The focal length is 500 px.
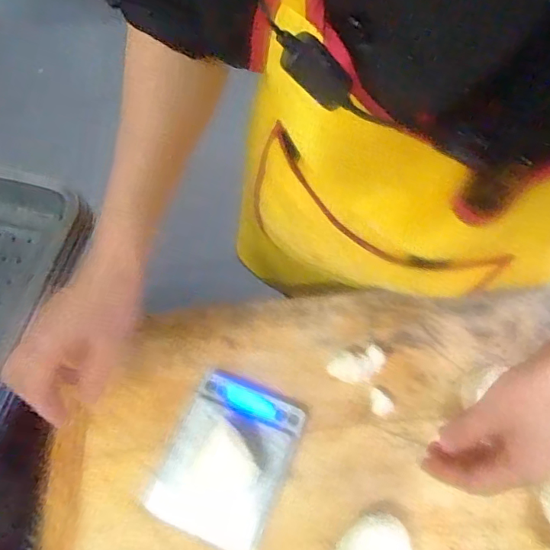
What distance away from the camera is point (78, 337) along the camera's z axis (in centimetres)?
38.8

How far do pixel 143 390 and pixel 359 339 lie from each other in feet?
0.700

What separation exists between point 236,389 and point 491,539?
0.259m

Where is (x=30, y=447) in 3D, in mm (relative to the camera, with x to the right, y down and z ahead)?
(-236, 167, 546)

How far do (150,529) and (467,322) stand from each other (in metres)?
0.352

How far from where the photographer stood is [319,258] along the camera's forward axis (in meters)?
0.506

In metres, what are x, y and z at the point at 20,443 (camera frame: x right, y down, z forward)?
(-0.244, 0.162, 0.543)

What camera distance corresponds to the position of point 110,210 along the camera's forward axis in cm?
40.3

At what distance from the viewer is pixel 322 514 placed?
46.7cm

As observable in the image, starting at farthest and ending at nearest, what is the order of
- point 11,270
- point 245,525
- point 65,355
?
point 11,270 > point 245,525 > point 65,355

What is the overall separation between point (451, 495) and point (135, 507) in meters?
0.281

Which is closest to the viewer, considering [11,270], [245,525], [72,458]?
[245,525]

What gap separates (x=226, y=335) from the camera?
52.9 centimetres

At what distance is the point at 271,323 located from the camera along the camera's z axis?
1.727 ft

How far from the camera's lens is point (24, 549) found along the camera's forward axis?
0.535 m

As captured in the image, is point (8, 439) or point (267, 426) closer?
point (267, 426)

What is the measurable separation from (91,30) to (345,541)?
2.307 m

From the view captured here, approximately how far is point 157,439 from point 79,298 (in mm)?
176

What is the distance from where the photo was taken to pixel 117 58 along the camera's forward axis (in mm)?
2183

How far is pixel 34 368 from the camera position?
1.318 feet

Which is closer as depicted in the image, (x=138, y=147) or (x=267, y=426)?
(x=138, y=147)

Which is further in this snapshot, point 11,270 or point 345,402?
point 11,270

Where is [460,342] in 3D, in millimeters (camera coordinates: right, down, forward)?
(190, 68, 501)
